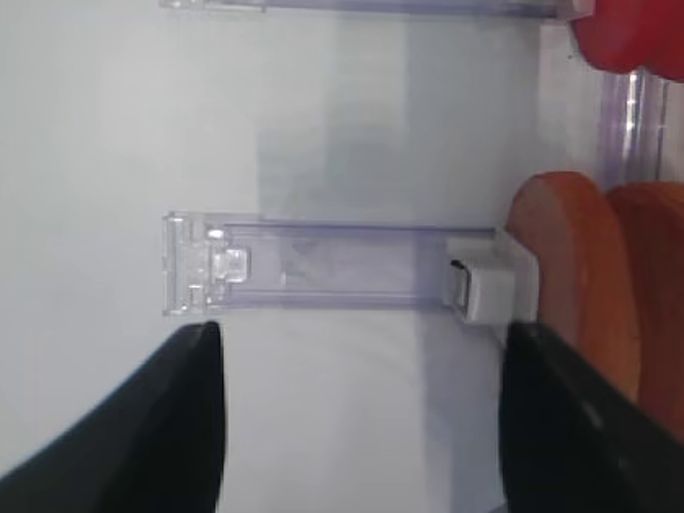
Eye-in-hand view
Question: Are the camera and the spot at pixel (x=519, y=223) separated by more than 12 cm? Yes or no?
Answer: Yes

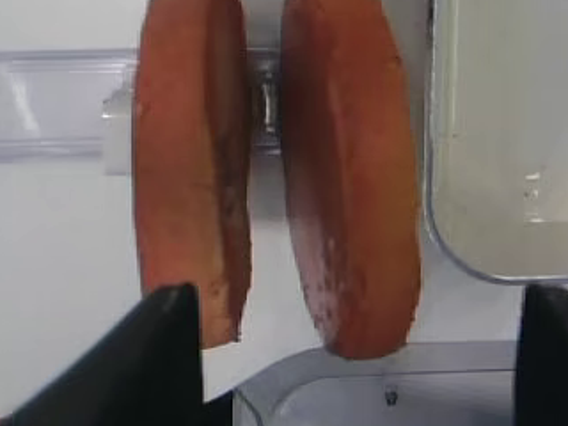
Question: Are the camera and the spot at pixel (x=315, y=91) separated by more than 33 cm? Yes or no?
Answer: No

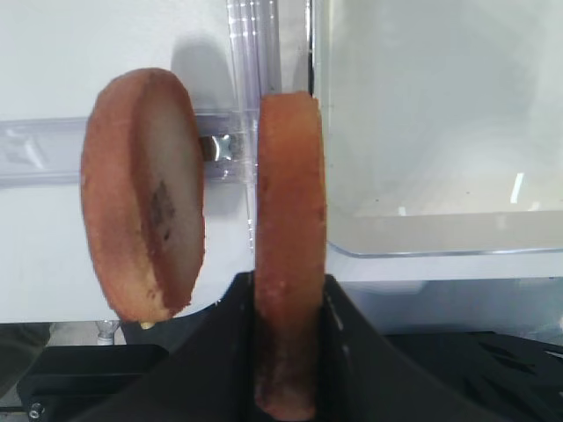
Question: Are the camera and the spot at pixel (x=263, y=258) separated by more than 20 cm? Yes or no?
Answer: No

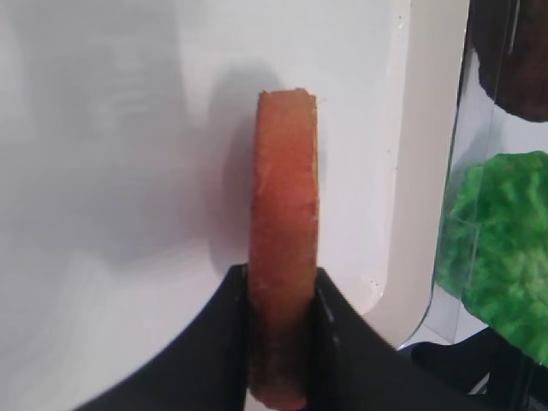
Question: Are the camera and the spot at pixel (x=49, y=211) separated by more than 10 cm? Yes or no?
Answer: Yes

